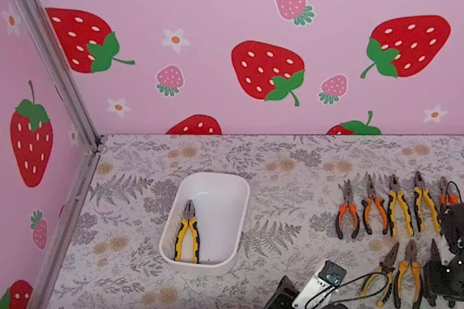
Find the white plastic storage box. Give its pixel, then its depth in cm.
(220, 200), 109.1 cm
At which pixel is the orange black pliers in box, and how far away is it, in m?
(366, 204), 1.088 m
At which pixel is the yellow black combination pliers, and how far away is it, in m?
(189, 221), 1.045 m
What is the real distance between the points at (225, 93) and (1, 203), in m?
0.547
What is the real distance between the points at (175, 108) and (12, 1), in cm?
41.0
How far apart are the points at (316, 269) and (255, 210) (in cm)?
39.5
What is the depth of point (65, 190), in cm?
117.6
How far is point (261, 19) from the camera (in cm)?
100.9
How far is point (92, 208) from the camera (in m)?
1.091
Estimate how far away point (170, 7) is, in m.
0.989
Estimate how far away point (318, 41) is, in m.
1.058
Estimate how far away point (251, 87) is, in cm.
115.5
